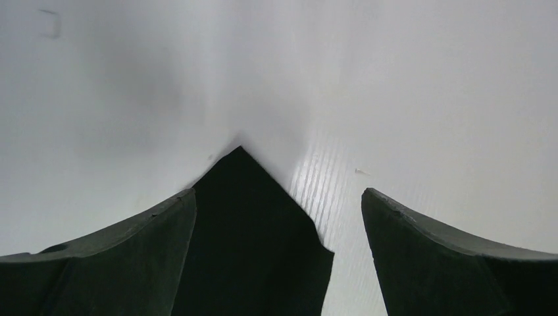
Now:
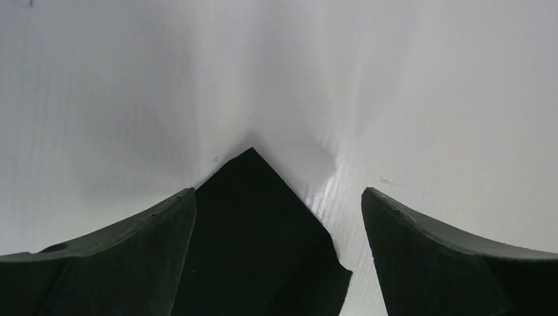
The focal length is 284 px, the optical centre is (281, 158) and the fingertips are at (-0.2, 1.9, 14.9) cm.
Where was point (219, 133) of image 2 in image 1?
[211, 135]
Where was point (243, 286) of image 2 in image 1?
[237, 271]
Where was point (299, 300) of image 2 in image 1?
[288, 281]
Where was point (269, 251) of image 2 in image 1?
[259, 238]
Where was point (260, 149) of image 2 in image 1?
[248, 147]
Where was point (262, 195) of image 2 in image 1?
[251, 188]
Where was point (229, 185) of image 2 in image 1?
[221, 181]
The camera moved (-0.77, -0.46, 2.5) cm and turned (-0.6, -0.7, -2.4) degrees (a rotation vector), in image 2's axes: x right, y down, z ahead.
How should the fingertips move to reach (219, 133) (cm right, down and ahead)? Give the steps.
Same point in image 1: (211, 135)
Lens distortion: small
Without the rotation = (211, 135) rotated by (0.6, 0.7, 2.4) degrees = (216, 129)
Shift in y = 129 - 133 = -4 px, too small to triangulate
Estimated depth ~ 15.6 cm
Right of the camera = (x - centre x) * depth / focal length = (219 - 281) * 15.6 / 284 = -3.4 cm
Down from the camera = (y - centre y) * depth / focal length = (133 - 158) * 15.6 / 284 = -1.4 cm
From the fingertips = (right, down, depth) - fingertips = (-3.4, -1.4, 15.6) - (-0.2, 1.9, 14.9) = (-3.2, -3.3, 0.7) cm
Is that point where the fingertips would close? no
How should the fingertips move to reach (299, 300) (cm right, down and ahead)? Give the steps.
Same point in image 1: (288, 281)
Lens distortion: small
Without the rotation = (288, 281) rotated by (0.6, 0.7, 2.4) degrees = (286, 278)
Shift in y = 278 - 300 = -22 px
Pixels from centre = 278 - 158 = 120 px
Depth = (focal length * move down - pixels from centre * move ahead) / shift = (284 * (-0.46) - 120 * 2.5) / (-22) = (-130.64 - 300) / (-22) = -430.64 / (-22) = 19.6 cm
Right of the camera = (x - centre x) * depth / focal length = (299 - 281) * 19.6 / 284 = 1.2 cm
Down from the camera = (y - centre y) * depth / focal length = (300 - 158) * 19.6 / 284 = 9.8 cm
From the fingertips = (right, down, depth) - fingertips = (1.2, 9.8, 19.6) - (-0.2, 1.9, 14.9) = (1.4, 7.9, 4.7) cm
Is that point where the fingertips would close? no
